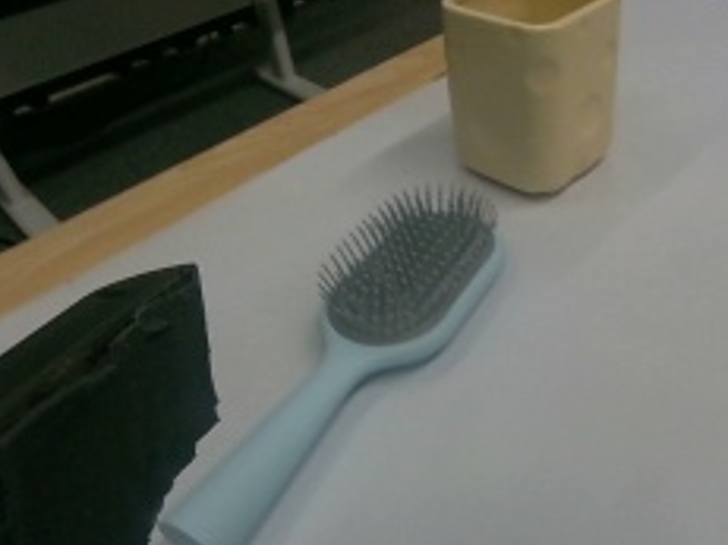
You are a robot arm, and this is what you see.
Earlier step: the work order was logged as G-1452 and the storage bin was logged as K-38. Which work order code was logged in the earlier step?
The work order code was G-1452.

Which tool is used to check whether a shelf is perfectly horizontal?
A spirit level

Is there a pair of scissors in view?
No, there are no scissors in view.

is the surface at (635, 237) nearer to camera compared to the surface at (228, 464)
no

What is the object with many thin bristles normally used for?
It is used for brushing and detangling hair.

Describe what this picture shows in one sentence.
A light blue hairbrush with grey bristles lies on a white surface near a cream squarish cup, with a dark, rough-edged object at the left edge.

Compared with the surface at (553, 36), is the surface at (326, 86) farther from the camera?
yes

